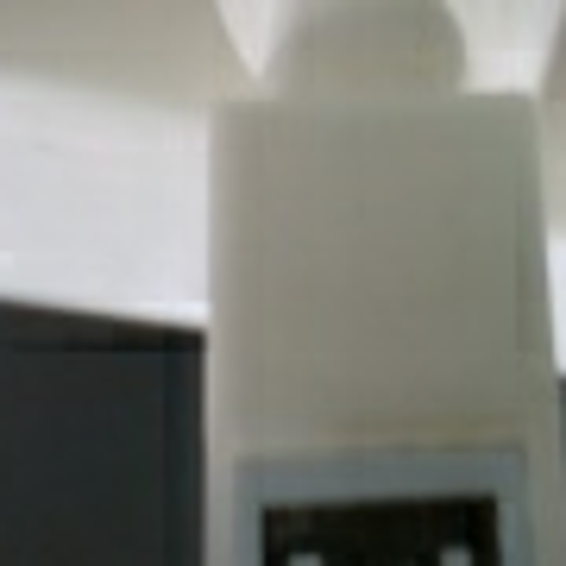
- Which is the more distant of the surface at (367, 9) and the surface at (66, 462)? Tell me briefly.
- The surface at (66, 462) is the farther one.
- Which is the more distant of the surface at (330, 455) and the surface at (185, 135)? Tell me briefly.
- The surface at (185, 135) is the farther one.
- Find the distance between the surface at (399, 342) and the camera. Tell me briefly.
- 7.8 centimetres or so.
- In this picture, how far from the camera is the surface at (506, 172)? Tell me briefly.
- Maybe 8.0 centimetres.
